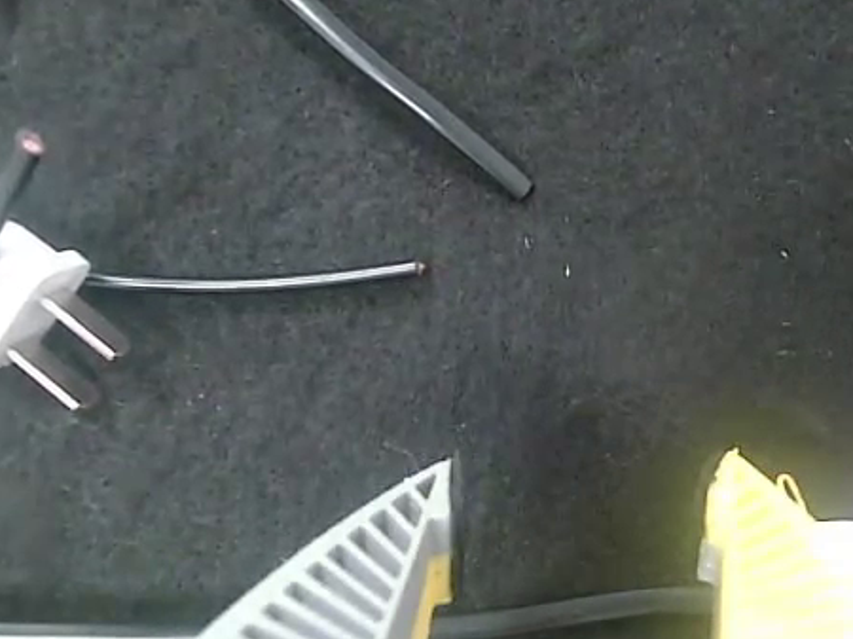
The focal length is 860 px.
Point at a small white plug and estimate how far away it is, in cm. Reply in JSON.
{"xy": [21, 291], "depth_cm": 14.0}
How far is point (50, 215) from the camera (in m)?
0.160
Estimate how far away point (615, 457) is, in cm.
16.3
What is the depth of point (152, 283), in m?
0.157
